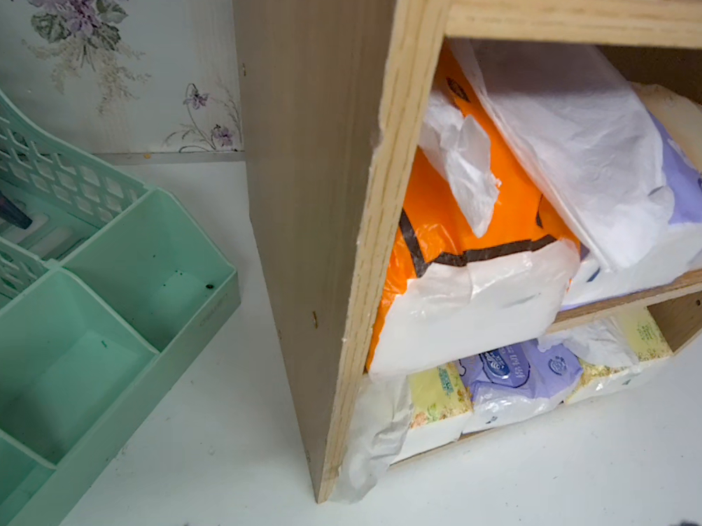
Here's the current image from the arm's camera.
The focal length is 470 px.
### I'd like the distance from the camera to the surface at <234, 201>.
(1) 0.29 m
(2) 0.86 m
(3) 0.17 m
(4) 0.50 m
4

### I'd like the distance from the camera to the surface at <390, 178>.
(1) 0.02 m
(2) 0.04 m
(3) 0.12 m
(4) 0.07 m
3

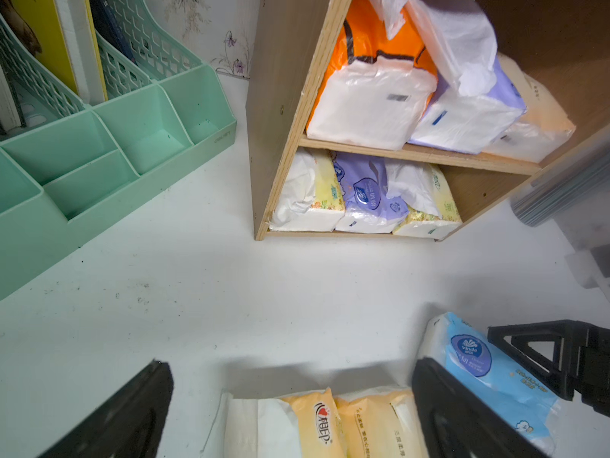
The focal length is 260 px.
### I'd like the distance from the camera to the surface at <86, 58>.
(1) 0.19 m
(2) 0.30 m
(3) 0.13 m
2

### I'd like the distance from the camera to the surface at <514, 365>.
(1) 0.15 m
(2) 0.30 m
2

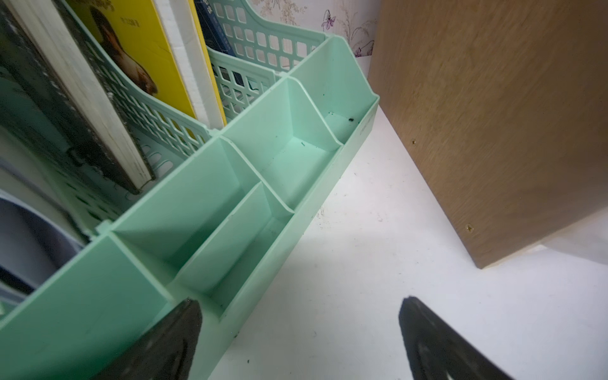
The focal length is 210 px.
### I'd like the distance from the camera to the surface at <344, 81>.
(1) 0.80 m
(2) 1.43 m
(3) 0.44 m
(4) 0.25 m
4

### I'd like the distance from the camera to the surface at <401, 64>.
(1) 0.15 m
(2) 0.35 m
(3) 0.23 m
3

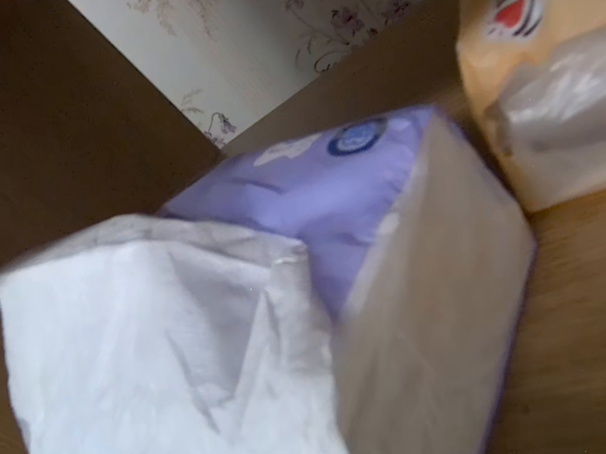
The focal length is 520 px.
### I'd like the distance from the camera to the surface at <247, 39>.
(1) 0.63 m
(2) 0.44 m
2

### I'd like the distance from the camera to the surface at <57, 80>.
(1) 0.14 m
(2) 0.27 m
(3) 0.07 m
2

